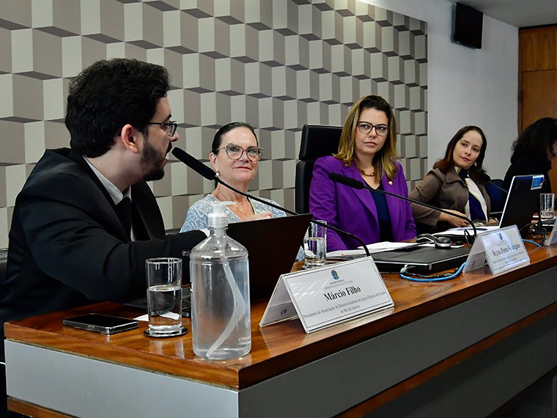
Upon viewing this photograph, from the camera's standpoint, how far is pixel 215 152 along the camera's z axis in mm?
2703

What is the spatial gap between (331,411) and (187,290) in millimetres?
499

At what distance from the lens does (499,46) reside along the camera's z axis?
653 centimetres

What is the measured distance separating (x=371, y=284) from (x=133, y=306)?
48 centimetres

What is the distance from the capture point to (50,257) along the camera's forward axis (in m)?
1.31

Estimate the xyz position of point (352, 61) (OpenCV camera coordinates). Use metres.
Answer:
(0.51, -1.01, 4.45)

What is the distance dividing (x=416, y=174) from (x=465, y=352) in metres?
3.79

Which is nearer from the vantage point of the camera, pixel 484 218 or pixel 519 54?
pixel 484 218

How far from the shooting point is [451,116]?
18.8 ft

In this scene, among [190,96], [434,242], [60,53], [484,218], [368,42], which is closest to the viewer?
[434,242]

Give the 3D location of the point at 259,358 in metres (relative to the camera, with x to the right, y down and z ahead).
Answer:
(-0.03, 0.22, 0.94)

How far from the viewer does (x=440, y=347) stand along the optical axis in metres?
1.41

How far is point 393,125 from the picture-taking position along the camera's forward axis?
9.46 feet

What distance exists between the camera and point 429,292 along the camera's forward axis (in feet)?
4.69

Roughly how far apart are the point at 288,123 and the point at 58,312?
9.05 feet

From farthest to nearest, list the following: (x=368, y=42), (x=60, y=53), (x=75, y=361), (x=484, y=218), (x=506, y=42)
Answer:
(x=506, y=42)
(x=368, y=42)
(x=484, y=218)
(x=60, y=53)
(x=75, y=361)

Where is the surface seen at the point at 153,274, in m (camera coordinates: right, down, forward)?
(-0.21, 0.11, 1.09)

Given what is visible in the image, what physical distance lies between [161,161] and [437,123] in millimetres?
4251

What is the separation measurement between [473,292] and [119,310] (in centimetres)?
81

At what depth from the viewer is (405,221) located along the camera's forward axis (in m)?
2.95

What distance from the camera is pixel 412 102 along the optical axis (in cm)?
515

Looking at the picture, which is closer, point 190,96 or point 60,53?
point 60,53

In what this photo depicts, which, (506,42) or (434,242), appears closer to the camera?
(434,242)
